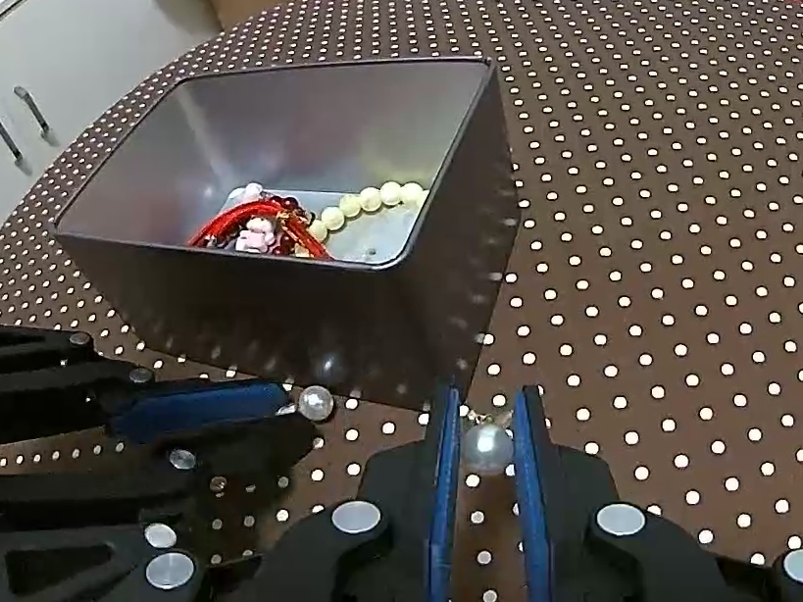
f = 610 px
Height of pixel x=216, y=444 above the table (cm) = 2.6
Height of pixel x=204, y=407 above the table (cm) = 3.3
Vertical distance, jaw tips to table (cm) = 4.8
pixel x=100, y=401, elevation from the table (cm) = 5.3
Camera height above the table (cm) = 16.6
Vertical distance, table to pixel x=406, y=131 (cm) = 4.6
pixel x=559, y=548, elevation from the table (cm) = 8.2
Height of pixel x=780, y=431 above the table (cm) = 0.0
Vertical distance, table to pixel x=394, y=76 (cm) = 6.9
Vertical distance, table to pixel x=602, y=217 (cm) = 0.0
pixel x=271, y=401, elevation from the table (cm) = 1.6
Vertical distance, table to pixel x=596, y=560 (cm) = 8.1
